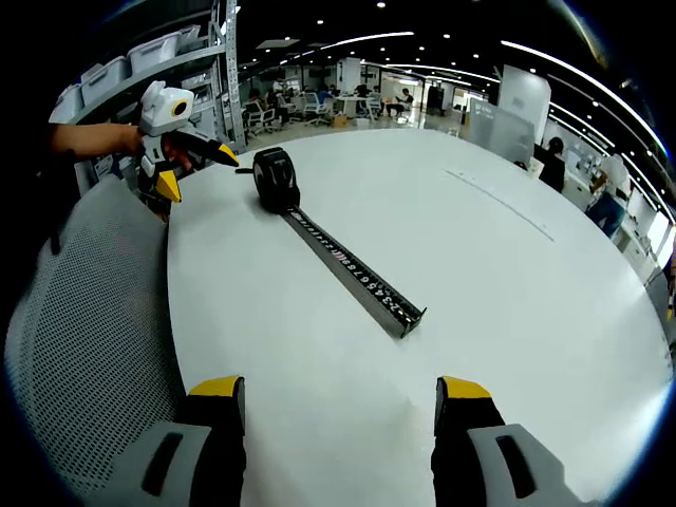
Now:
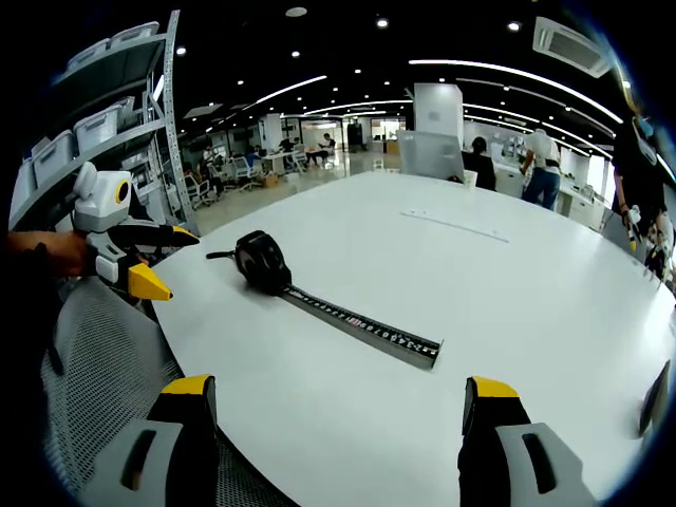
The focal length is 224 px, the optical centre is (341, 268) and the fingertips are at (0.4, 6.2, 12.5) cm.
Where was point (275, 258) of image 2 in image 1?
[283, 174]
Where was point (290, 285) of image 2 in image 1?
[296, 207]
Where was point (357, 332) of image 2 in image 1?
[338, 268]
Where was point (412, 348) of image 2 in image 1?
[387, 304]
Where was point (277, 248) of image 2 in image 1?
[289, 165]
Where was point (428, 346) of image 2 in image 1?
[407, 310]
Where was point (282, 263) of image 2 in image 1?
[292, 182]
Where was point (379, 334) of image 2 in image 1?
[359, 277]
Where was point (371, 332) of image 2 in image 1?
[351, 272]
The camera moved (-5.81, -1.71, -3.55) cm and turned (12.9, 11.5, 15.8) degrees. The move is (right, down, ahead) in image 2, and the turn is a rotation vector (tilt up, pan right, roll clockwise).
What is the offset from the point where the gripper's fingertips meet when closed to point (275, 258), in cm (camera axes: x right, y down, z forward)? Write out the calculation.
In image 1: (283, 174)
Lens distortion: small
Without the rotation = (283, 174) rotated by (-12.9, -11.5, -15.8) degrees = (219, 249)
Disparity in x = 219 − 275 = -56 px
Pixels from centre = 219 − 341 = -122 px
Depth = (focal length × move right − pixels from centre × move ahead) / disparity = (224 × (-5.81) − (-122) × (-3.55)) / (-56) = (-1301.44 − 433.1) / (-56) = -1734.54 / (-56) = 31.0 cm
Right of the camera ≈ -9.4 cm
Down from the camera ≈ -1.5 cm
Offset = (right, down, depth) − fingertips = (-9.4, -1.5, 31.0) − (0.4, 6.2, 12.5) = (-9.8, -7.7, 18.5) cm
Between the fingers? no
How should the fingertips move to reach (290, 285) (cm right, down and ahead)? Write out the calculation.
In image 1: (296, 207)
Lens distortion: small
Without the rotation = (296, 207) rotated by (-12.9, -11.5, -15.8) degrees = (240, 277)
Disparity in x = 240 − 290 = -50 px
Pixels from centre = 240 − 341 = -101 px
Depth = (focal length × move right − pixels from centre × move ahead) / disparity = (224 × (-5.81) − (-101) × (-3.55)) / (-50) = (-1301.44 − 358.55) / (-50) = -1659.99 / (-50) = 33.2 cm
Right of the camera = (x − centre x) × depth / focal length = (290 − 341) × 33.2 / 224 = -7.6 cm
Down from the camera = (y − centre y) × depth / focal length = (285 − 268) × 33.2 / 224 = 2.5 cm
Offset = (right, down, depth) − fingertips = (-7.6, 2.5, 33.2) − (0.4, 6.2, 12.5) = (-8.0, -3.7, 20.7) cm
Between the fingers? no
